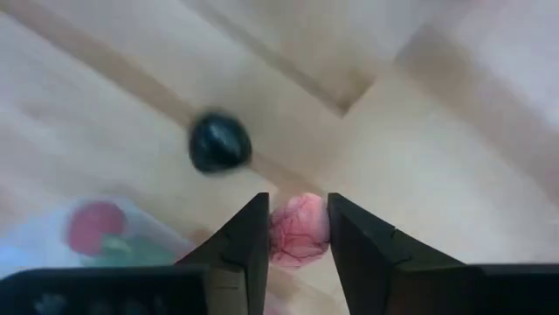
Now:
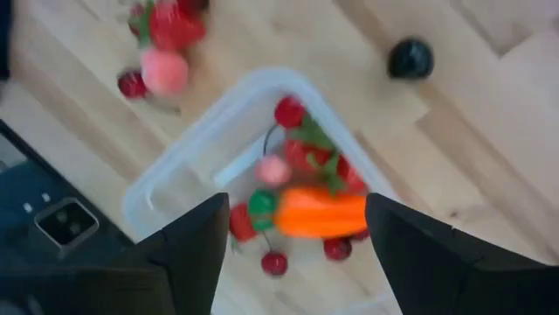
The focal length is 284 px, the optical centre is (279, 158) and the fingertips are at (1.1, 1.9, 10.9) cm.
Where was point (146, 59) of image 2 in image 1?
out of view
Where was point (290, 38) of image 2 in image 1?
[58, 125]
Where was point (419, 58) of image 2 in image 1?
[225, 140]
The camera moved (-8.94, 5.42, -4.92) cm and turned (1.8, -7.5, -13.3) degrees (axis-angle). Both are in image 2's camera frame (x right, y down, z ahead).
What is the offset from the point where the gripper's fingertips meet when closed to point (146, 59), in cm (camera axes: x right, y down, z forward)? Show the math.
In image 1: out of view, so can't triangulate
Estimated depth ≈ 19.8 cm
Right of the camera = (x - centre x) * depth / focal length = (146 - 279) * 19.8 / 284 = -9.3 cm
Down from the camera = (y - centre y) * depth / focal length = (59 - 158) * 19.8 / 284 = -6.9 cm
From the fingertips = (right, down, depth) - fingertips = (-9.3, -6.9, 19.8) - (1.1, 1.9, 10.9) = (-10.4, -8.8, 8.9) cm
Between the fingers? no
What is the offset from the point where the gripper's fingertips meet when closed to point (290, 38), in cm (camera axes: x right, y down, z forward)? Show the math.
In image 1: (58, 125)
Lens distortion: small
With the camera's turn undone = (58, 125) rotated by (-1.8, 7.5, 13.3) degrees = (124, 95)
Parallax in x = 124 - 290 = -166 px
Pixels from centre = 124 - 279 = -155 px
Depth = (focal length * move right - pixels from centre * move ahead) / parallax = (284 * (-8.94) - (-155) * (-4.92)) / (-166) = (-2538.96 - 762.6) / (-166) = -3301.56 / (-166) = 19.9 cm
Right of the camera = (x - centre x) * depth / focal length = (290 - 279) * 19.9 / 284 = 0.8 cm
Down from the camera = (y - centre y) * depth / focal length = (38 - 158) * 19.9 / 284 = -8.4 cm
From the fingertips = (right, down, depth) - fingertips = (0.8, -8.4, 19.9) - (1.1, 1.9, 10.9) = (-0.3, -10.3, 9.0) cm
Between the fingers? no
